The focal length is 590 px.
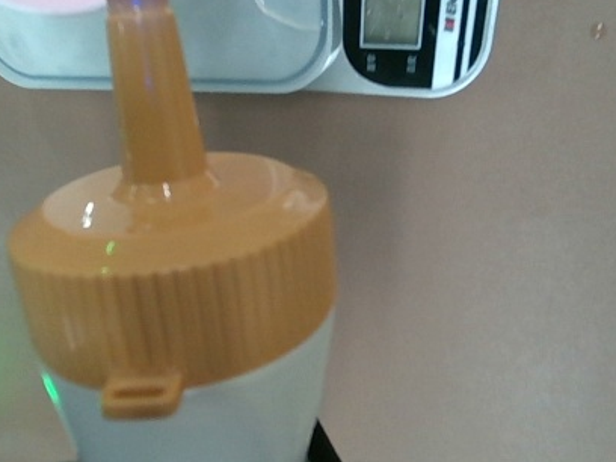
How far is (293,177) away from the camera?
25.4cm

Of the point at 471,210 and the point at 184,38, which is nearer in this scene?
the point at 184,38

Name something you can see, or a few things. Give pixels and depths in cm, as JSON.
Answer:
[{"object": "squeeze bottle", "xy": [187, 358], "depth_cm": 7.5}]

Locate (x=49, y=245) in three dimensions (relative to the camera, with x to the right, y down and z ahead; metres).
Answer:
(-0.037, 0.002, 0.080)

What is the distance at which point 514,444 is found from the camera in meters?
0.32

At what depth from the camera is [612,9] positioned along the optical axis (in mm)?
203

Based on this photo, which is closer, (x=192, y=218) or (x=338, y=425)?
(x=192, y=218)

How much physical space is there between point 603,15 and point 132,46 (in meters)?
0.16

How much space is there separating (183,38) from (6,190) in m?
0.17

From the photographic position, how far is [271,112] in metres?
0.25

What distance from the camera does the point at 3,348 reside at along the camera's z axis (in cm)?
38.4

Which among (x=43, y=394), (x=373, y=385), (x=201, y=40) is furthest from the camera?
(x=43, y=394)

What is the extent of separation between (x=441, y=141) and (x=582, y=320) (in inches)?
4.22

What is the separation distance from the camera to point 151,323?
73 millimetres

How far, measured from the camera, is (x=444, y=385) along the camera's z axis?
1.013 ft

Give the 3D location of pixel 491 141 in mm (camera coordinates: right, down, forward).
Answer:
(72, -36, 235)

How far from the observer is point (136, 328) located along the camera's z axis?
7.2 centimetres

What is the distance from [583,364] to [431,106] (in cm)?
14.6
